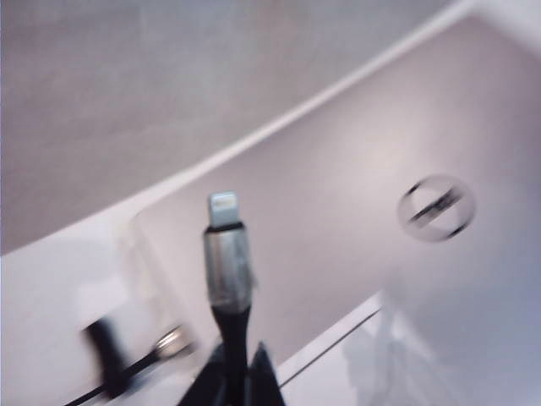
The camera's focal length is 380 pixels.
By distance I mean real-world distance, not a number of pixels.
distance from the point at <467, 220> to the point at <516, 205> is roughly 3.4 cm
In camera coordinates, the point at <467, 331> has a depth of 21.0 cm.
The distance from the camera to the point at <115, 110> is 127.1 cm.
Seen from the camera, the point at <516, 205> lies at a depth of 24.2 cm.
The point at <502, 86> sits 28.7 cm from the camera.
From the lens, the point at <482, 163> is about 25.8 cm away.
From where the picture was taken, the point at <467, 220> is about 24.0 cm away.
